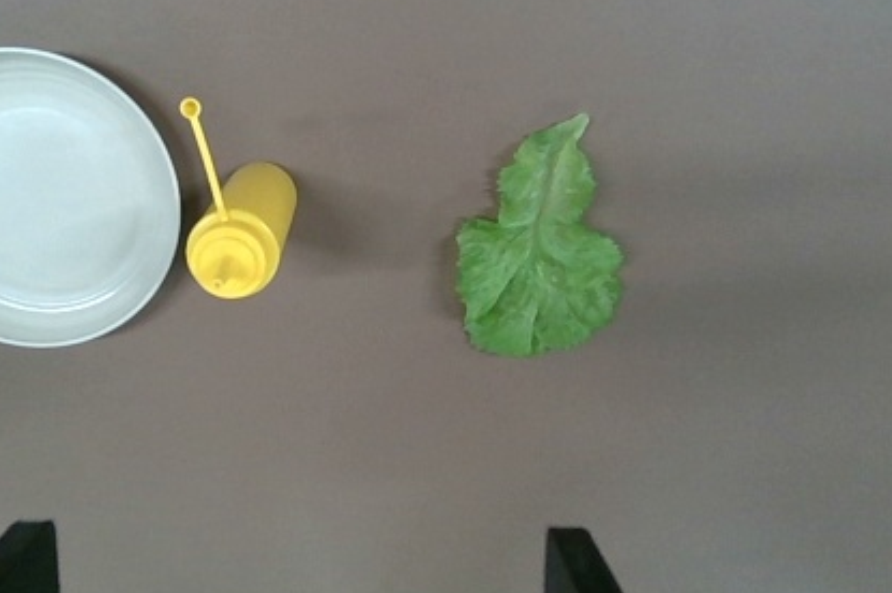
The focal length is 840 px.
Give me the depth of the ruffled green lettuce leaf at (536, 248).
About 0.554 m
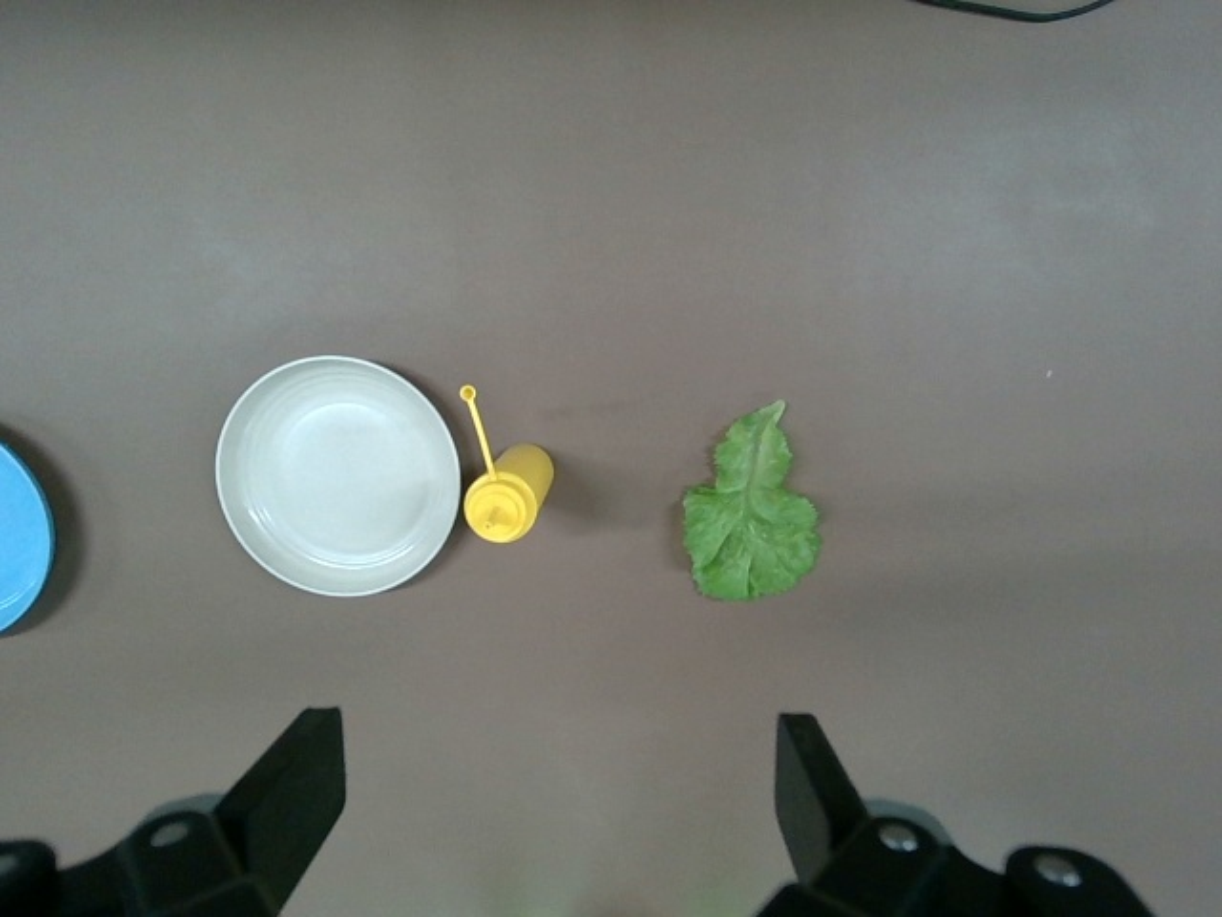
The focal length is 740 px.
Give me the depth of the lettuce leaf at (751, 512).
About 0.610 m
